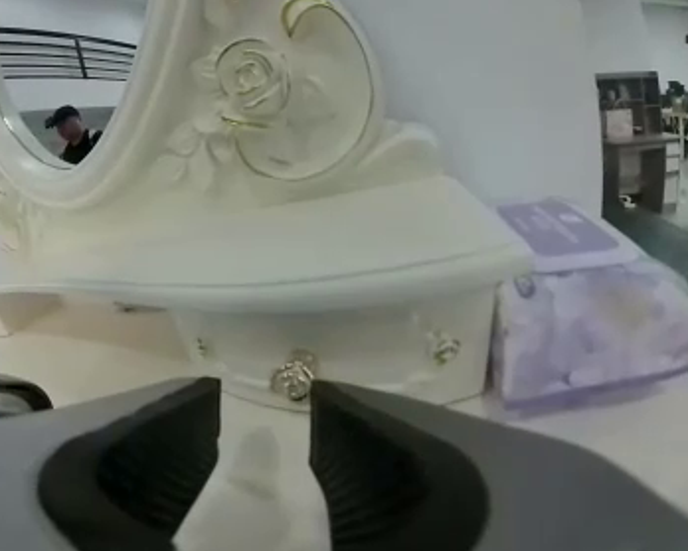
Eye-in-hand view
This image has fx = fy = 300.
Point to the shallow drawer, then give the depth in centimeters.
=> (319, 342), 13.8cm
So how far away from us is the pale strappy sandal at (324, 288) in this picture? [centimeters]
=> Not found.
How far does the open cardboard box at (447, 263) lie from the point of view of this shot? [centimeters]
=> Not in frame.
